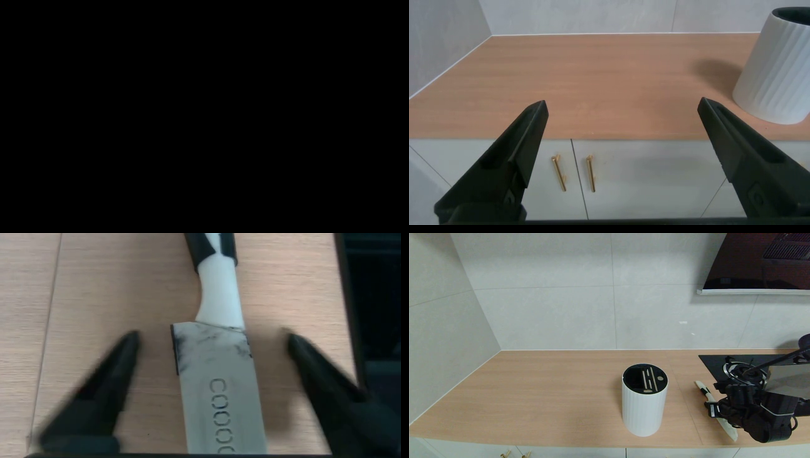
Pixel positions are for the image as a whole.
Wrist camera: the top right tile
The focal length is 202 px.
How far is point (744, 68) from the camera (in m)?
0.461
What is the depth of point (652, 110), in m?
0.480
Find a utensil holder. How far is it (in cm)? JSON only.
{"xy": [778, 65], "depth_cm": 38.4}
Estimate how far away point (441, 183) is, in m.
0.582
